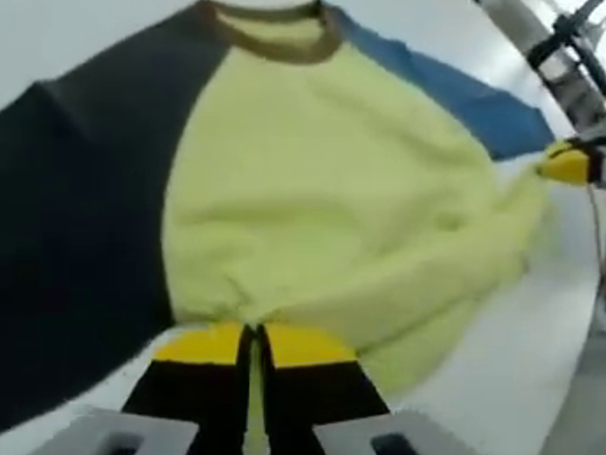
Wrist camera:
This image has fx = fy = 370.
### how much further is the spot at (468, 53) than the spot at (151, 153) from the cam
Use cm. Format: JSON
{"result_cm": 29.7}

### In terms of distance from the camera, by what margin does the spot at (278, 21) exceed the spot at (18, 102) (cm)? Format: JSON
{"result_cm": 12.6}

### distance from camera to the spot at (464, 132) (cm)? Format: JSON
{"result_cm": 33.0}

